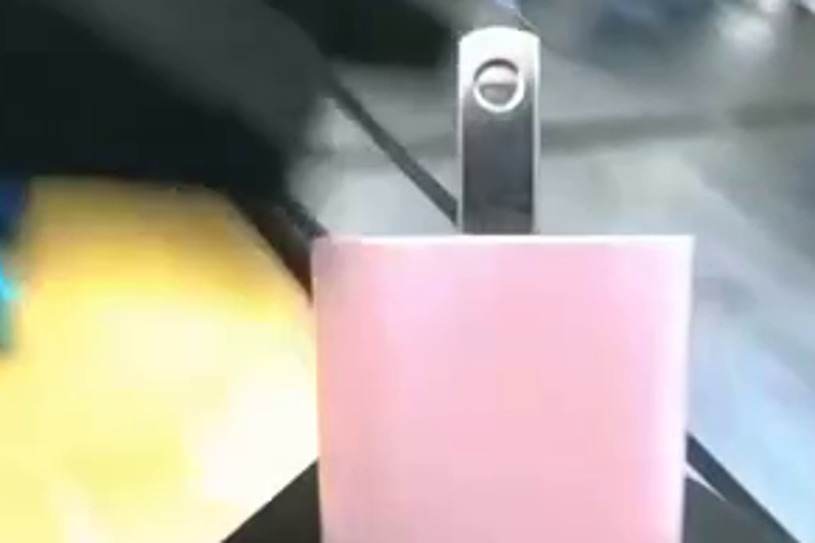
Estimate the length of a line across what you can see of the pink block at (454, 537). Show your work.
True size ≈ 2.6 cm
Endpoints: (326, 537), (679, 537)
Size in the image = 679 - 326 = 353 px
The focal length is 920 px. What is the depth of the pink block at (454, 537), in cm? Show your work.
Distance = focal length × true size / size in the image = 920 × 2.6 / 353 = 6.8 cm
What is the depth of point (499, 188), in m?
0.08
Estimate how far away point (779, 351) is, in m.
2.21
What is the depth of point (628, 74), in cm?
324.8
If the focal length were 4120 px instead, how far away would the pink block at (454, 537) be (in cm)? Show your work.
Distance = focal length × true size / size in the image = 4120 × 2.6 / 353 = 30.3 cm
